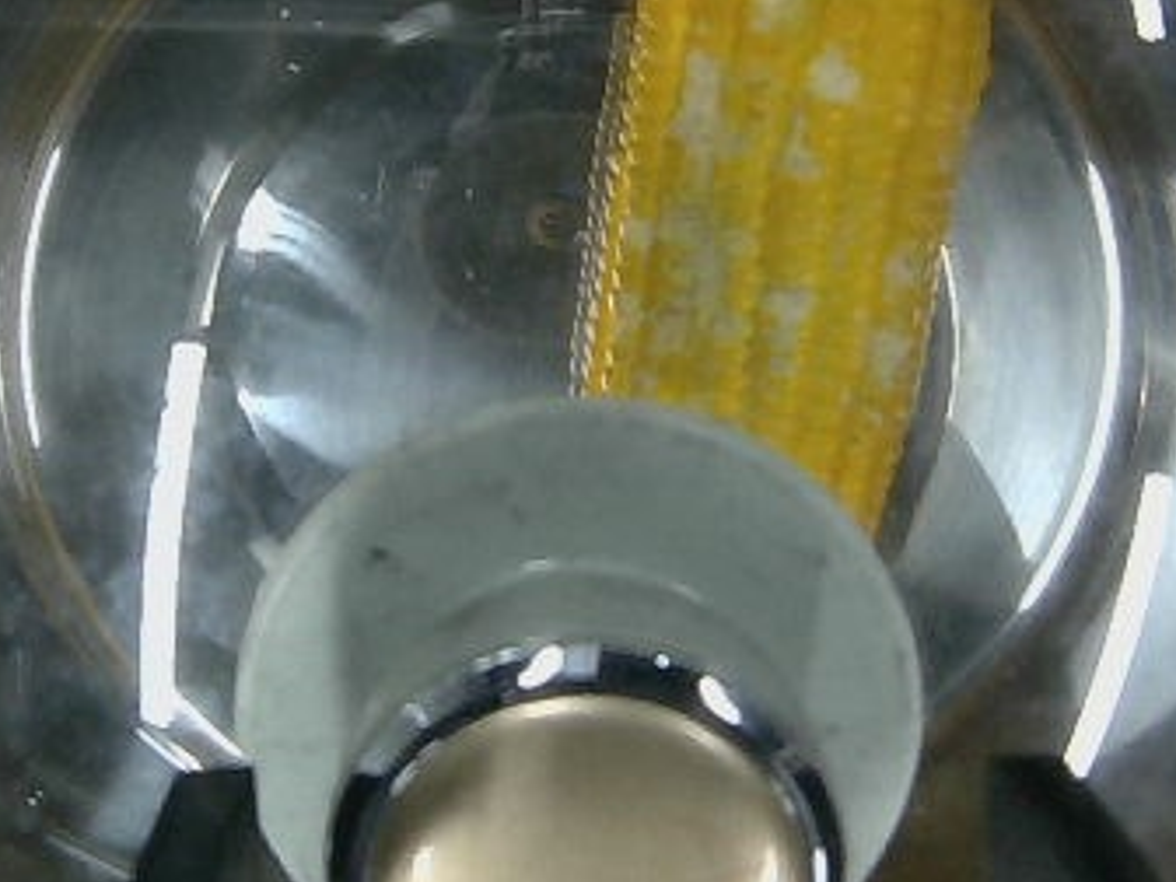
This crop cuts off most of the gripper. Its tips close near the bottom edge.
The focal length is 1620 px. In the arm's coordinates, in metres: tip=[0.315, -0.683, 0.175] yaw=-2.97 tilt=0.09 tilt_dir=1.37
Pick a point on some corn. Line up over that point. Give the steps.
Corn: at (806, 50)
Where the gripper would land: (621, 842)
Error right in the image ≈ 0.028 m
Error up in the image ≈ 0.072 m
Image right, in the arm's axes = (cos(yaw), sin(yaw)) = (cos(-2.97), sin(-2.97)) = (-0.985, -0.171)
Image up, in the arm's axes = (-sin(yaw), cos(yaw)) = (0.171, -0.985)
Move = error right × image right + error up × image up = 0.028 × (-0.985, -0.171) + 0.072 × (0.171, -0.985) = (-0.015, -0.076) m
Goal = tip + move = (0.315, -0.683) + (-0.015, -0.076) = (0.300, -0.759) m
Distance to move = √((-0.015)² + (-0.076)²) = 0.077 m
Already lined up (within 0.02 m)? 0.077 ≥ 0.02, so no
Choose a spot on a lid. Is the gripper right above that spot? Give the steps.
Lid: at (113, 166)
Where the gripper would land: (621, 842)
Error right in the image ≈ -0.077 m
Error up in the image ≈ 0.054 m
Image right, in the arm's axes = (cos(yaw), sin(yaw)) = (cos(-2.97), sin(-2.97)) = (-0.985, -0.171)
Image up, in the arm's axes = (-sin(yaw), cos(yaw)) = (0.171, -0.985)
Move = error right × image right + error up × image up = -0.077 × (-0.985, -0.171) + 0.054 × (0.171, -0.985) = (0.085, -0.040) m
Goal = tip + move = (0.315, -0.683) + (0.085, -0.040) = (0.400, -0.723) m
Distance to move = √(0.085² + (-0.040)²) = 0.094 m
Lined up (within 0.02 m)? 0.094 ≥ 0.02, so no
